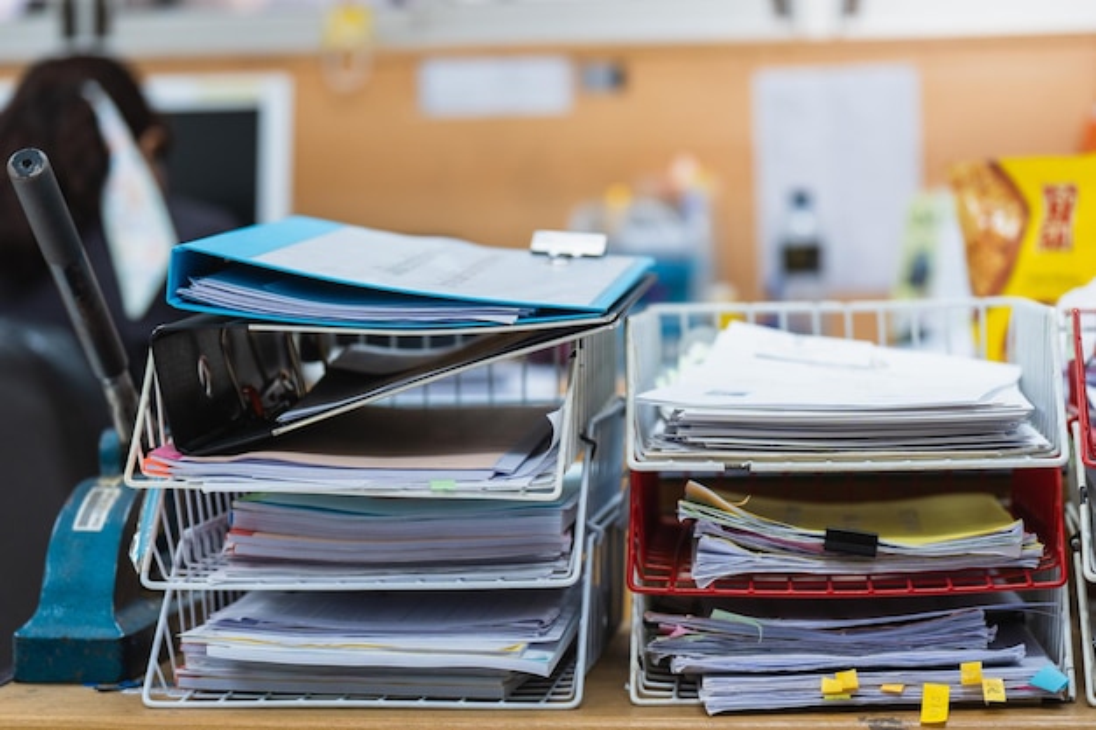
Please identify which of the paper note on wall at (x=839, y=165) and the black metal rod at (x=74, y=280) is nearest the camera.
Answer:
The black metal rod, I think.
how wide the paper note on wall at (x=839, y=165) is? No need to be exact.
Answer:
The paper note on wall at (x=839, y=165): about 24 centimetres.
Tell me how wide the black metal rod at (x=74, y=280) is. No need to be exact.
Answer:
2 centimetres, roughly.
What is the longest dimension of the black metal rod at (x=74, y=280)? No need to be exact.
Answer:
Roughly 19 centimetres at its longest.
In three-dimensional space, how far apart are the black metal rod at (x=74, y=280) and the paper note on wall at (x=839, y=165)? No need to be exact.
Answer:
Around 184 centimetres, point to point.
